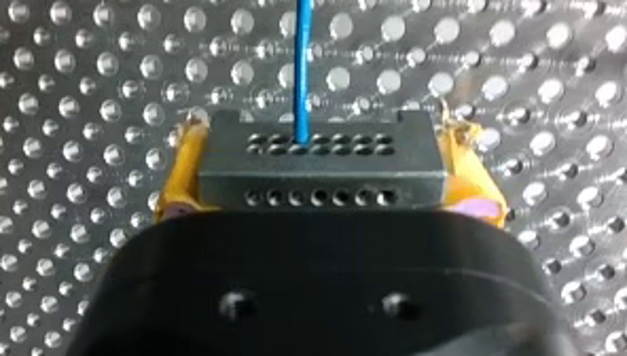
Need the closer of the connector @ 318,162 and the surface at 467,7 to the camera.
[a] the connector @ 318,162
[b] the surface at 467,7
a
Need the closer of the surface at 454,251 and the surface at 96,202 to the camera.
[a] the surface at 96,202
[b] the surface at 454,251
b
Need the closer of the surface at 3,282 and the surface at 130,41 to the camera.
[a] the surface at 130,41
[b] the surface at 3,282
a
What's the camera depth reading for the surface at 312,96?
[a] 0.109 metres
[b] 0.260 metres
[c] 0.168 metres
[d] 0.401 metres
b
